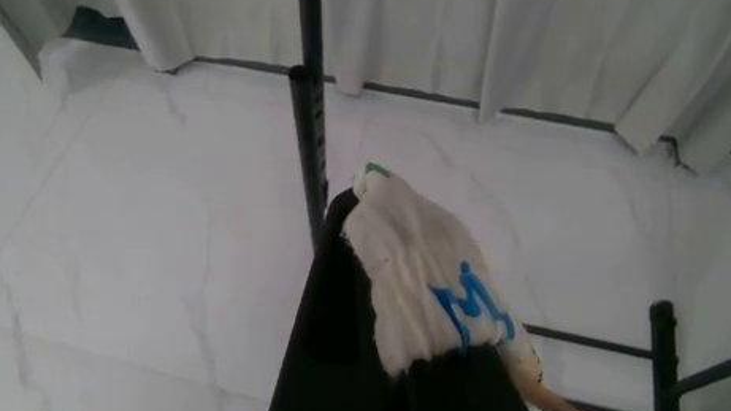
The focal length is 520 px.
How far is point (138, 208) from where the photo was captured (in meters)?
1.29

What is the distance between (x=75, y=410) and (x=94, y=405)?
4.0 cm

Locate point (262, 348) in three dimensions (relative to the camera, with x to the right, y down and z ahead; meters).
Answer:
(-0.231, 0.319, 1.124)

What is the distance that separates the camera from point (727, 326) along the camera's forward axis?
1200mm

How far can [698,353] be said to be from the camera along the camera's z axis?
3.825ft

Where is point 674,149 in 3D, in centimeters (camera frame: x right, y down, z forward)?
(82.6, -14.8, 144.3)

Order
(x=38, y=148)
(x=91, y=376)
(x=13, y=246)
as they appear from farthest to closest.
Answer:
(x=38, y=148) > (x=13, y=246) > (x=91, y=376)

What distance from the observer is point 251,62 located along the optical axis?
1544 mm

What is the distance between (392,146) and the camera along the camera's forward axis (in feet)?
4.67

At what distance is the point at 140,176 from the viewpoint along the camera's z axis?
4.414 feet

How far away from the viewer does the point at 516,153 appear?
4.682 feet

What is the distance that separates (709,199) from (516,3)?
71.5 cm

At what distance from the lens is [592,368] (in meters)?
1.13

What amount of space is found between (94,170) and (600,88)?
53.72 inches

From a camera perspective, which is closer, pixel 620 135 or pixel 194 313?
pixel 194 313

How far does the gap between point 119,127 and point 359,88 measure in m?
0.70

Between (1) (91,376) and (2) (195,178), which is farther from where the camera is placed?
(2) (195,178)

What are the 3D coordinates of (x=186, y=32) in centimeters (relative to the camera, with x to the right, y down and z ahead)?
(-52.9, -50.9, 147.9)

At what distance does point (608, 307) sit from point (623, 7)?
2.228ft

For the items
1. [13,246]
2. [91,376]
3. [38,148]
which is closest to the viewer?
[91,376]

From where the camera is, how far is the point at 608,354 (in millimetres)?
1151

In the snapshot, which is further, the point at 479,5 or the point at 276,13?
the point at 276,13

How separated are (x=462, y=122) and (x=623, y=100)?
1.348 ft
